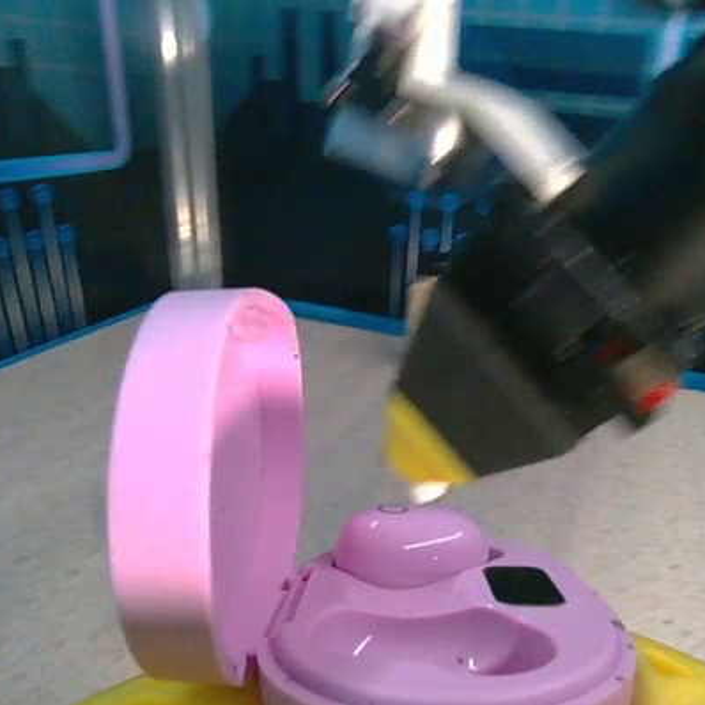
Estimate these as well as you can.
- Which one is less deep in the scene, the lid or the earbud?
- the lid
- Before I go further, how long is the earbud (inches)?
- 0.7 inches
